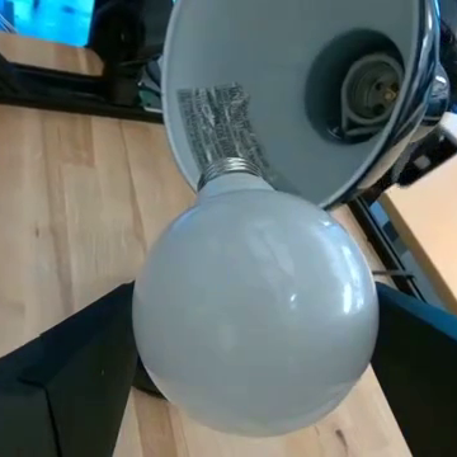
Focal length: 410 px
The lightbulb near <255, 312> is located 2.9 centimeters from the end effector's fingertips.
